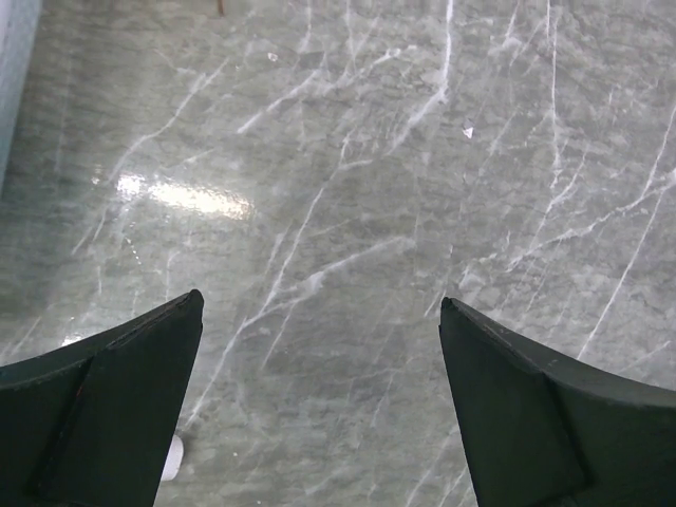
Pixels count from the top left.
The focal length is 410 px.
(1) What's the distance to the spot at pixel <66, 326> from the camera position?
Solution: about 29.3 centimetres
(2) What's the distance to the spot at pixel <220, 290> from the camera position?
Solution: about 31.6 centimetres
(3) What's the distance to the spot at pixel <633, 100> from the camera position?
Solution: about 39.8 centimetres
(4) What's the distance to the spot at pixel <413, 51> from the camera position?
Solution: about 34.8 centimetres
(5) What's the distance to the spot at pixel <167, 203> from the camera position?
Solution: about 30.7 centimetres
